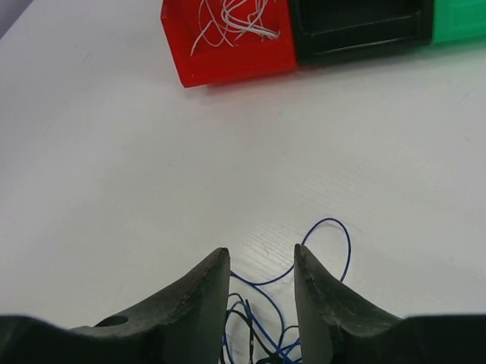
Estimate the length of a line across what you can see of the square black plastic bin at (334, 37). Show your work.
True size: about 12.0 cm
Opposite edges: (293, 28), (431, 28)
Apparent size = 431 - 293 = 138 px
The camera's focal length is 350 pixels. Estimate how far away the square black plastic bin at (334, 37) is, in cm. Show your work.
Depth = focal length * true size / apparent size = 350 * 12.0 / 138 = 30.4 cm
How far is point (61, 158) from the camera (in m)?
0.40
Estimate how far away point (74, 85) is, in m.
0.44
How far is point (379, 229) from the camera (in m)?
0.29
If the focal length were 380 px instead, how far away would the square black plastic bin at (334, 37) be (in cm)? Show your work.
Depth = focal length * true size / apparent size = 380 * 12.0 / 138 = 33.0 cm
